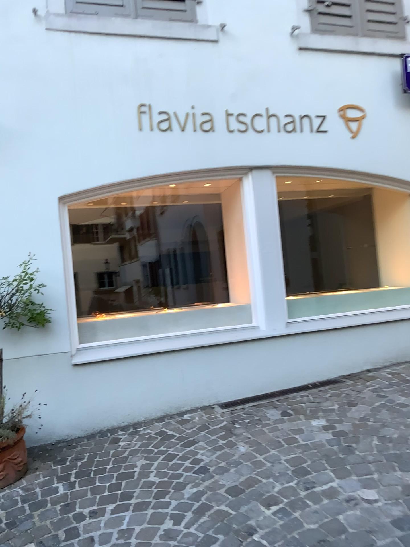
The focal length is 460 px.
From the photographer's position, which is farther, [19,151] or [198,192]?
[198,192]

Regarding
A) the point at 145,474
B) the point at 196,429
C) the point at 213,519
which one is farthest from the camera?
the point at 196,429

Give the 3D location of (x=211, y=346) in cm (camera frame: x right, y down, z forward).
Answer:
(6, 61, 355)

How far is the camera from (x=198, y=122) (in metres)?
3.61

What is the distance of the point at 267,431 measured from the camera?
2.96 meters

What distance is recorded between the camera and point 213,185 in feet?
12.8

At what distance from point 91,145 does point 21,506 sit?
7.75 feet

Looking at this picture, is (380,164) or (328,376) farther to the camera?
(380,164)

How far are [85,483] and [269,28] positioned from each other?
3.71 m

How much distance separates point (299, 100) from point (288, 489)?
3.04 meters

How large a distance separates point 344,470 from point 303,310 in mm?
1773

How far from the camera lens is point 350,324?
391cm

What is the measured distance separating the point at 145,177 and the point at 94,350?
1340mm

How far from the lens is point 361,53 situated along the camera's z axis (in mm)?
4074

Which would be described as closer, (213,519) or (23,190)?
(213,519)

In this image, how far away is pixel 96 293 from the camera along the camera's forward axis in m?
3.52

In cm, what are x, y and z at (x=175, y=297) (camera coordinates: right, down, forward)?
(-24, 24, 375)

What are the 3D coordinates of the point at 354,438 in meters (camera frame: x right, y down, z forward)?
(0.89, 1.01, 2.69)

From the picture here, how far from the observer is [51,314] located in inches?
127

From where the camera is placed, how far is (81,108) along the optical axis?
3346mm

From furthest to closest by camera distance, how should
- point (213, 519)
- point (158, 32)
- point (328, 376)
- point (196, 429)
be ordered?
point (328, 376) > point (158, 32) > point (196, 429) > point (213, 519)

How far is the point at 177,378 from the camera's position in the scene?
3.46 m

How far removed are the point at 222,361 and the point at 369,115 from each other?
8.44 feet
